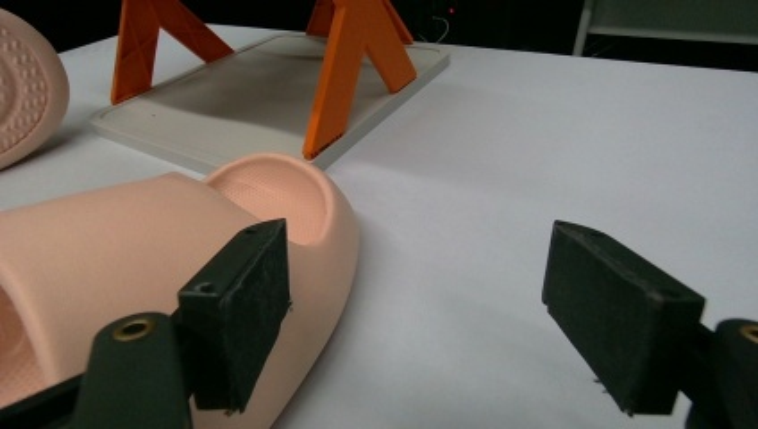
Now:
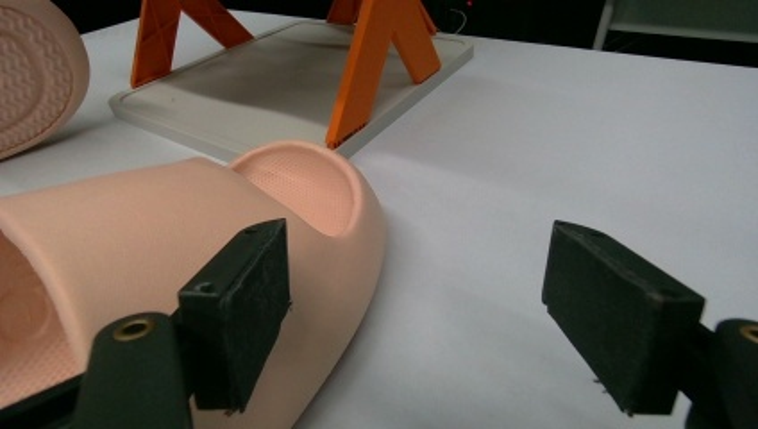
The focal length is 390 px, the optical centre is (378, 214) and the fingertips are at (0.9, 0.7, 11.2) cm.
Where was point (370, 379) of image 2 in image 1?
[348, 382]
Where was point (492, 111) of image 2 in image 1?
[467, 118]
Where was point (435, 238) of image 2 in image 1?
[410, 244]
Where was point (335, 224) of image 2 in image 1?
[307, 233]
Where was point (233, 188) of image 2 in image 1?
[206, 202]
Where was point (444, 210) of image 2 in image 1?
[419, 216]
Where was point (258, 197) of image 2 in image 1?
[231, 210]
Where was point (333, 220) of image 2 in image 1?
[305, 230]
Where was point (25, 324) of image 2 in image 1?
[2, 342]
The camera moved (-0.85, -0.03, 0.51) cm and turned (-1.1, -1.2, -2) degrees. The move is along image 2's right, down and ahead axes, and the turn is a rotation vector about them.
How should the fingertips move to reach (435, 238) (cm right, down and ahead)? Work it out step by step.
In image 1: (410, 244)
Lens distortion: small
Without the rotation = (410, 244) rotated by (1.1, 1.2, 2) degrees = (417, 238)
Parallax in x = 417 - 435 = -18 px
Pixels from centre = 417 - 378 = 39 px
Depth = (focal length * move right - pixels from centre * move ahead) / parallax = (390 * (-0.85) - 39 * 0.51) / (-18) = (-331.5 - 19.89) / (-18) = -351.39 / (-18) = 19.5 cm
Right of the camera = (x - centre x) * depth / focal length = (435 - 378) * 19.5 / 390 = 2.9 cm
Down from the camera = (y - centre y) * depth / focal length = (238 - 214) * 19.5 / 390 = 1.2 cm
From the fingertips = (right, down, depth) - fingertips = (2.9, 1.2, 19.5) - (0.9, 0.7, 11.2) = (2.0, 0.5, 8.3) cm
Between the fingers? no
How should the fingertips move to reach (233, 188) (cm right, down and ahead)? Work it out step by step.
In image 1: (206, 202)
Lens distortion: small
Without the rotation = (206, 202) rotated by (1.1, 1.2, 2) degrees = (216, 189)
Parallax in x = 216 - 233 = -17 px
Pixels from centre = 216 - 378 = -162 px
Depth = (focal length * move right - pixels from centre * move ahead) / parallax = (390 * (-0.85) - (-162) * 0.51) / (-17) = (-331.5 - (-82.62)) / (-17) = -248.88 / (-17) = 14.6 cm
Right of the camera = (x - centre x) * depth / focal length = (233 - 378) * 14.6 / 390 = -5.4 cm
Down from the camera = (y - centre y) * depth / focal length = (188 - 214) * 14.6 / 390 = -1.0 cm
From the fingertips = (right, down, depth) - fingertips = (-5.4, -1.0, 14.6) - (0.9, 0.7, 11.2) = (-6.3, -1.7, 3.4) cm
Between the fingers? no
